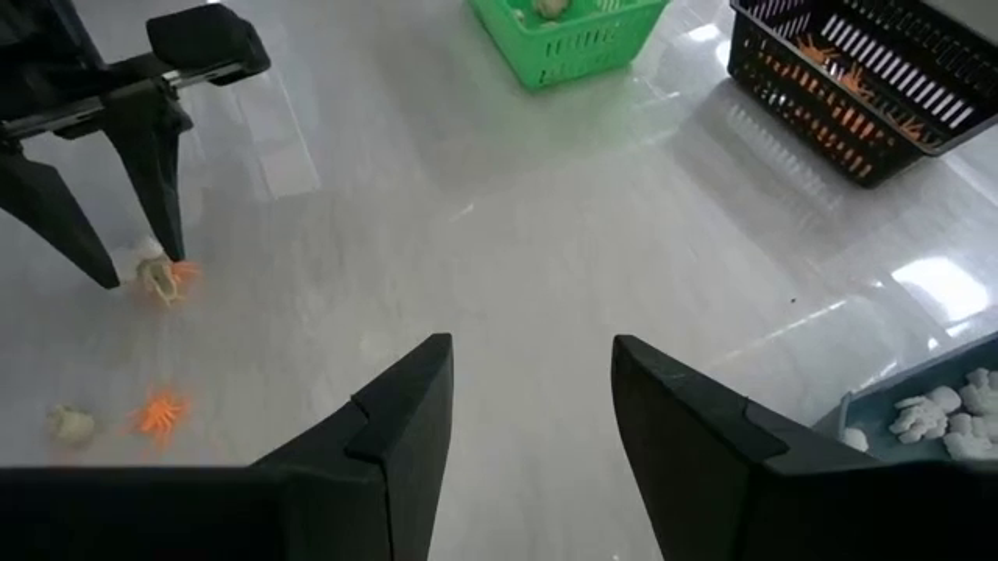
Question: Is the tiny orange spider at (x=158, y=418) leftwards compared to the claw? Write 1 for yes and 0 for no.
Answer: 1

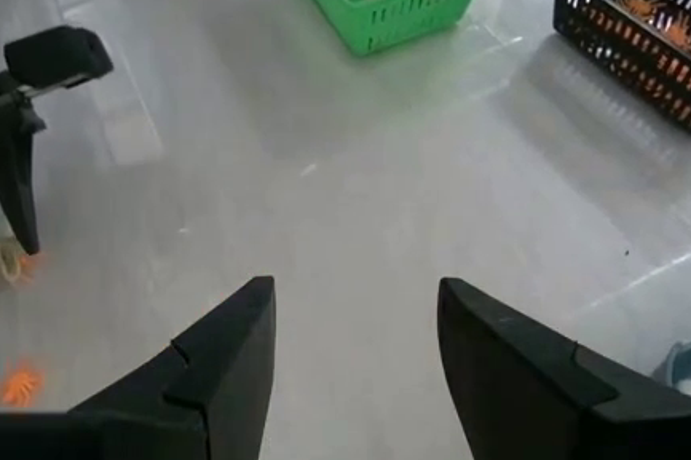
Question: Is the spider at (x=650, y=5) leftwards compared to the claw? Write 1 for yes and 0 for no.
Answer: 0

